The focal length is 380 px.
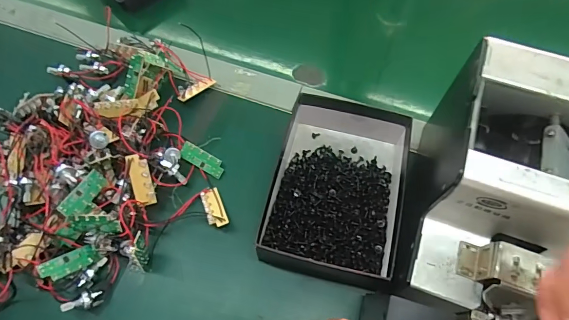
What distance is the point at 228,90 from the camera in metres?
0.436

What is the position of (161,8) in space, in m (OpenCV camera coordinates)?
(-0.173, -0.212, 0.529)

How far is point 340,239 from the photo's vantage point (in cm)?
34.2

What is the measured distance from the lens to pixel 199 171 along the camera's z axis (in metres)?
0.385

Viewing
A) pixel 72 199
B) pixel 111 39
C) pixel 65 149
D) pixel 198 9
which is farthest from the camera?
pixel 198 9

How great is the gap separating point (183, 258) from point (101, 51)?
26.5 cm

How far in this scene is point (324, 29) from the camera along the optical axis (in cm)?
80.3

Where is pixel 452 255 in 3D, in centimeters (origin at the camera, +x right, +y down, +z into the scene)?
(12.1, 6.9, 27.3)

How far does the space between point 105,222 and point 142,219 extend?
0.103ft

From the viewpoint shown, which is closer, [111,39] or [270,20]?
[111,39]

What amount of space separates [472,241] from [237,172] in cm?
22.1

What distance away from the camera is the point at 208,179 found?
383 mm

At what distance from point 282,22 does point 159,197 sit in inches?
22.45

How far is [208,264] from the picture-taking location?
345mm

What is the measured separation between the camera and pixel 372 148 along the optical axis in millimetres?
401

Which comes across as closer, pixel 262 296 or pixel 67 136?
pixel 262 296

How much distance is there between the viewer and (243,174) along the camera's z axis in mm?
386

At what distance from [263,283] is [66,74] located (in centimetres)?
32.2

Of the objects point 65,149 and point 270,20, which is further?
point 270,20

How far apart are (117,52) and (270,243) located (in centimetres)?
29.0

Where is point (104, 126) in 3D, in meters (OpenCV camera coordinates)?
(-0.177, -0.033, 0.374)

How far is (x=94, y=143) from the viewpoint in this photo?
1.125ft

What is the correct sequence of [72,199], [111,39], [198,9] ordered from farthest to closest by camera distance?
1. [198,9]
2. [111,39]
3. [72,199]
